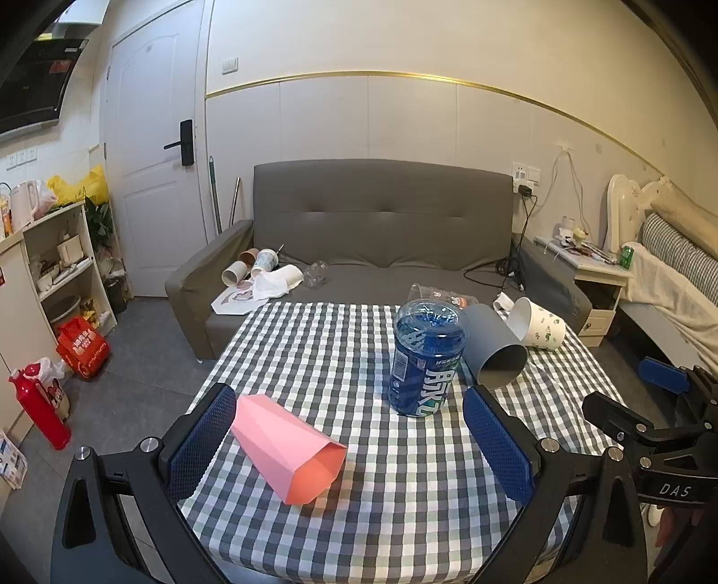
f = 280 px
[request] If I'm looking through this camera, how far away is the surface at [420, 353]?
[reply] 8.9 in
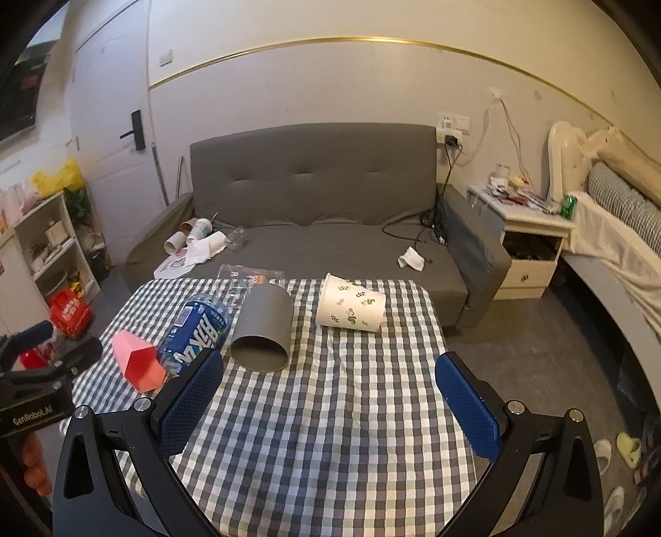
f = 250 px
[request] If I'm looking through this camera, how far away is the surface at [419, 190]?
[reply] 39.9 in
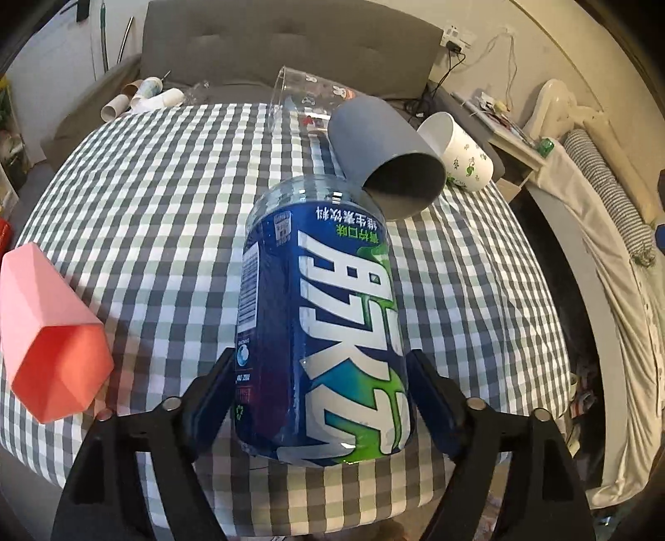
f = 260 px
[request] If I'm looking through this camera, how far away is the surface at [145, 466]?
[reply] 3.3 in
